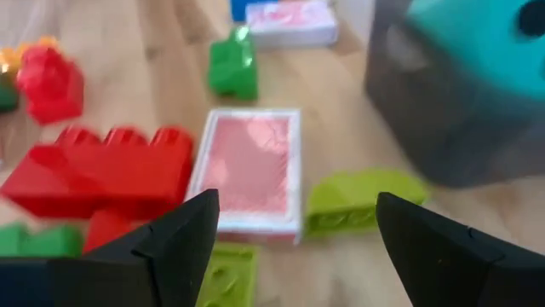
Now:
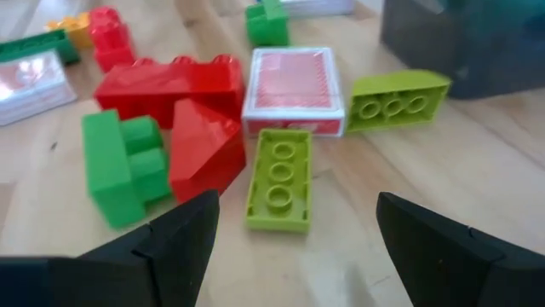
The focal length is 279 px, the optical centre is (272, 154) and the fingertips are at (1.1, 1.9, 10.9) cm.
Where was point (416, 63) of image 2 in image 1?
[400, 134]
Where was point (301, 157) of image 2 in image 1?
[242, 286]
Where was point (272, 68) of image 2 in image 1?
[226, 147]
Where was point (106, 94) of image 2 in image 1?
[14, 192]
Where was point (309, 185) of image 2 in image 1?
out of view
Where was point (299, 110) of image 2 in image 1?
[246, 221]
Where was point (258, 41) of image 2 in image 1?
[220, 90]
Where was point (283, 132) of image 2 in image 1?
[225, 250]
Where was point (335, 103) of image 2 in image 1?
[291, 208]
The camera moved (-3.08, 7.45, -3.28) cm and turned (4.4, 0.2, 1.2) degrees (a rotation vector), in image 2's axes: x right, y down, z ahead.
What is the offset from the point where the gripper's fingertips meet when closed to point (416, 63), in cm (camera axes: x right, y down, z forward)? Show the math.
Match in image 1: (400, 134)
Lens distortion: small
Without the rotation = (400, 134) rotated by (-4.4, -0.2, -1.2) degrees = (398, 153)
Parallax in y = 153 − 63 = 90 px
Pixels from centre = 153 − 154 = -1 px
Depth = (focal length × move down − pixels from centre × move ahead) / parallax = (279 × 7.45 − (-1) × (-3.28)) / 90 = (2078.55 − 3.28) / 90 = 2075.27 / 90 = 23.1 cm
Right of the camera = (x − centre x) × depth / focal length = (416 − 272) × 23.1 / 279 = 11.9 cm
Down from the camera = (y − centre y) × depth / focal length = (63 − 154) × 23.1 / 279 = -7.5 cm
Offset = (right, down, depth) − fingertips = (11.9, -7.5, 23.1) − (1.1, 1.9, 10.9) = (10.8, -9.4, 12.2) cm
If I closed now, would that point be between the fingertips? no
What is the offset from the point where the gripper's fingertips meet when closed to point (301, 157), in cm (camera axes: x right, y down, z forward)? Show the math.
Match in image 1: (242, 286)
Lens distortion: small
Without the rotation = (242, 286) rotated by (-4.4, -0.2, -1.2) degrees = (243, 314)
Parallax in y = 314 − 157 = 157 px
Pixels from centre = 314 − 154 = 160 px
Depth = (focal length × move down − pixels from centre × move ahead) / parallax = (279 × 7.45 − 160 × (-3.28)) / 157 = (2078.55 − (-524.8)) / 157 = 2603.35 / 157 = 16.6 cm
Right of the camera = (x − centre x) × depth / focal length = (301 − 272) × 16.6 / 279 = 1.7 cm
Down from the camera = (y − centre y) × depth / focal length = (157 − 154) × 16.6 / 279 = 0.2 cm
Offset = (right, down, depth) − fingertips = (1.7, 0.2, 16.6) − (1.1, 1.9, 10.9) = (0.6, -1.7, 5.7) cm
If I closed now, would that point be between the fingertips? no
